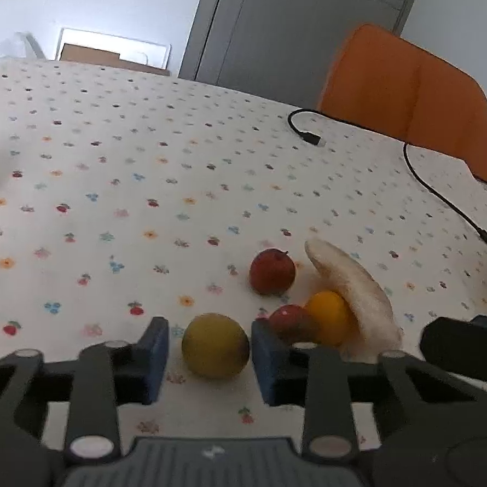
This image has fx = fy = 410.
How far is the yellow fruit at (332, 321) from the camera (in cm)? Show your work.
True size ~ 2.8 cm
Endpoints: (322, 291), (341, 344)
Size in pixels = sqrt((341 - 322)**2 + (344 - 291)**2) = 56 px
Distance = focal length * true size / size in pixels = 410 * 2.8 / 56 = 20.5 cm
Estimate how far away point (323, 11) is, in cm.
147.9
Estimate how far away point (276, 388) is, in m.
0.100
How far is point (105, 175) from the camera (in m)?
0.262
